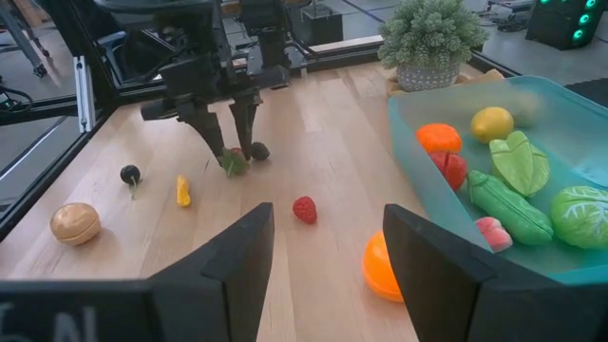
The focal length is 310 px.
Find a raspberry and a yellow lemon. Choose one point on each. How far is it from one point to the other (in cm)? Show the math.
Raspberry: pixel (305, 208), depth ≈ 31.2 cm
Yellow lemon: pixel (492, 119), depth ≈ 35.5 cm
Offset across the image ≈ 24.0 cm
Depth offset = 35.5 - 31.2 = 4.3 cm
Total distance = √(offset across the image² + depth offset²) = √(24.0² + 4.3²) = 24.4 cm
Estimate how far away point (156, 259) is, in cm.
30.2
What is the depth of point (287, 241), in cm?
30.1
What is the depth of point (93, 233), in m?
0.328
